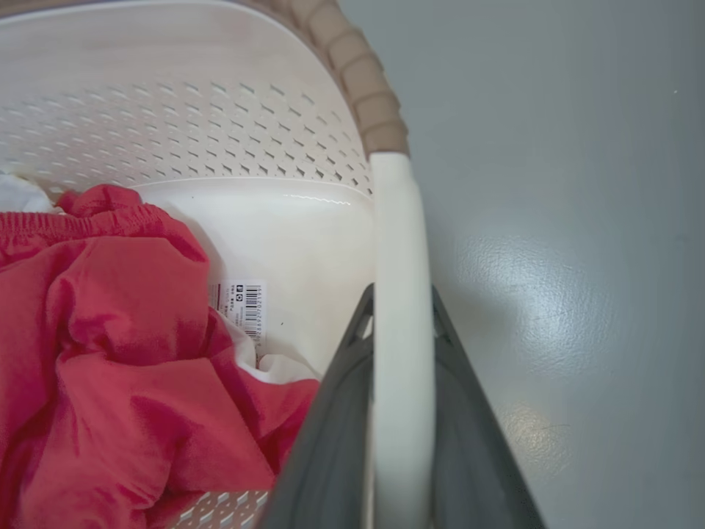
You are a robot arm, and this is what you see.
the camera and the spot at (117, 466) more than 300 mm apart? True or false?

False

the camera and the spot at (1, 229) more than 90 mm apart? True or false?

True

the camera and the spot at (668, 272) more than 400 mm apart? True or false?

False

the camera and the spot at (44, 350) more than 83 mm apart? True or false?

True

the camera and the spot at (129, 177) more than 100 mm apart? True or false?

True

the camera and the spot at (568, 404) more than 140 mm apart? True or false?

True

